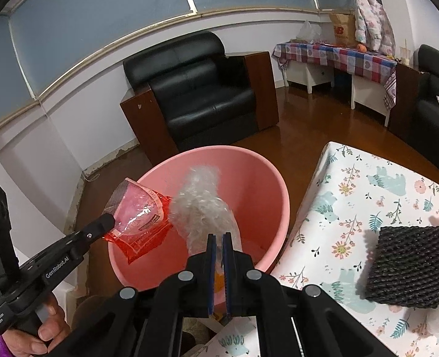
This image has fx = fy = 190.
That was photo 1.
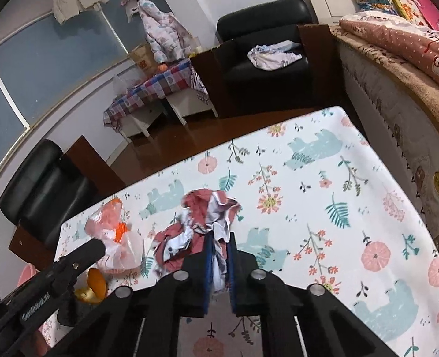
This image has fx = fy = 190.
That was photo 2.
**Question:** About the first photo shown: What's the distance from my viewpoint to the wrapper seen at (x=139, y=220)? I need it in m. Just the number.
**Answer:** 0.188

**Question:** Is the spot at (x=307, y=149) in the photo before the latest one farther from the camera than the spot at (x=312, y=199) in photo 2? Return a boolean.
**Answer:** True

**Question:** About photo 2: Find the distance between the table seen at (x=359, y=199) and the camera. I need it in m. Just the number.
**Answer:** 0.117

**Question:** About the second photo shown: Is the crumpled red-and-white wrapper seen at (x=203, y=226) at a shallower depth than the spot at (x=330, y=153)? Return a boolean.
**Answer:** True

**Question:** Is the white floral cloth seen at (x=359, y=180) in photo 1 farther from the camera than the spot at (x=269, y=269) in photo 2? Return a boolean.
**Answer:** True

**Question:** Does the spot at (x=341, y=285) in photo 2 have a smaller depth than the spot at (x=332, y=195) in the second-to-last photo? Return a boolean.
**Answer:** True

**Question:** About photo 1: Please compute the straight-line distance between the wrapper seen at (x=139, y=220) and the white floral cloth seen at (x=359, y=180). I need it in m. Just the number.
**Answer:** 0.278

